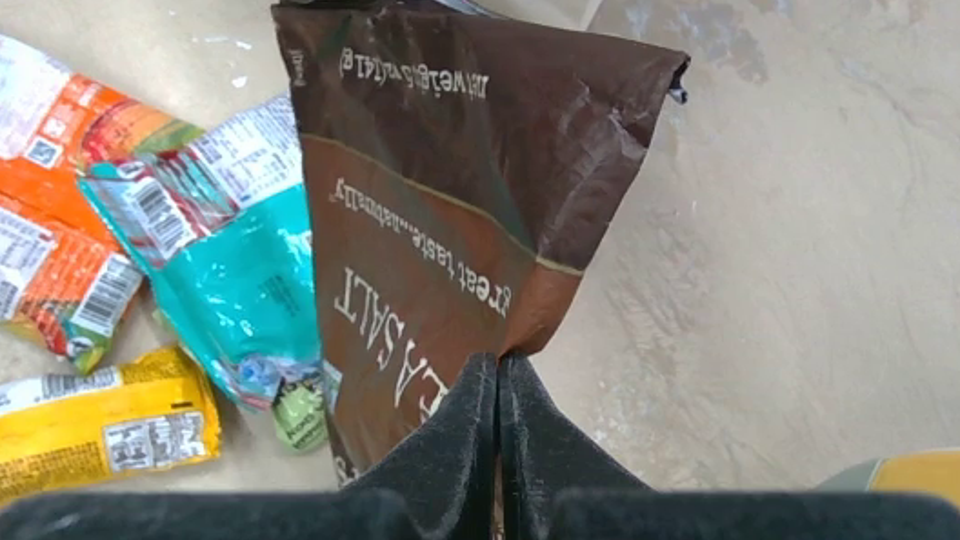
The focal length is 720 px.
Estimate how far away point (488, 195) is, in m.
0.15
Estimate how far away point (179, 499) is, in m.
0.04
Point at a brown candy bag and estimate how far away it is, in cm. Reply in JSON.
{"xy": [477, 139], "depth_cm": 15.3}
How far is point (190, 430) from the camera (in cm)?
32.4
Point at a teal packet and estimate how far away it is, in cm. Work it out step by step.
Pixel: (210, 215)
Opposite edges: (186, 146), (296, 448)
Apparent size = √((296 − 186)² + (448 − 146)²) = 321 px
True size ≈ 14.9 cm
Depth = focal length × true size ÷ apparent size = 720 × 14.9 ÷ 321 = 33.4 cm
